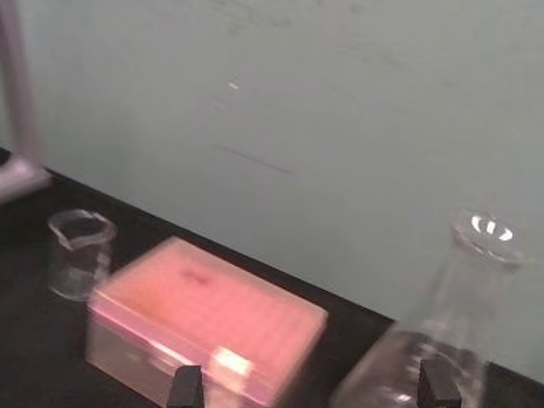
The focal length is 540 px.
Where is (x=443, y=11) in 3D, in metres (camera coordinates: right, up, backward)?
(0.186, 0.210, -0.580)

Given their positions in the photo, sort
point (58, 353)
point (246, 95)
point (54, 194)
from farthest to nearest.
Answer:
1. point (246, 95)
2. point (54, 194)
3. point (58, 353)

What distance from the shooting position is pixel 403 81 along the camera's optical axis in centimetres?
62.2

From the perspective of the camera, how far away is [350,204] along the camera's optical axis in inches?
27.64

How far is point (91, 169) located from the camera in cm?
85.6

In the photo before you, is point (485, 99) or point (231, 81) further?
point (231, 81)

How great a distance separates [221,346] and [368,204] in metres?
0.435

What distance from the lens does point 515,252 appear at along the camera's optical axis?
0.254 meters

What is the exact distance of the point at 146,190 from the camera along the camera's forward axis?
0.828 meters

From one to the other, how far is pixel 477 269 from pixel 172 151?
0.592 m

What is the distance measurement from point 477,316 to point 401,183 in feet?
1.358

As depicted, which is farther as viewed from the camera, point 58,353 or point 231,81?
point 231,81

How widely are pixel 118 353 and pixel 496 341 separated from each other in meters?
0.542

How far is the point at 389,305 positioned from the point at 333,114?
270 millimetres

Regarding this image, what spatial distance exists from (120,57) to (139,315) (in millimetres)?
557

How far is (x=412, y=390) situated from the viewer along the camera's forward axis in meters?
0.283

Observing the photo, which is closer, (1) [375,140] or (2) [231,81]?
(1) [375,140]

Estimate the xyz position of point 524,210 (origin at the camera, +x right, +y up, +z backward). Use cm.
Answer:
(29.1, -0.8, -61.9)

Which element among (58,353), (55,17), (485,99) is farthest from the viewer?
(55,17)

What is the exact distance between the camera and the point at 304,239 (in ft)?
2.461

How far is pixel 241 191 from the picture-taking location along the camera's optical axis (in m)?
0.762

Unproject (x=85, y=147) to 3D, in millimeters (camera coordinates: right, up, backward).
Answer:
(-290, 88, -843)

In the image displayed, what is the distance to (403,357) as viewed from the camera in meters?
0.285
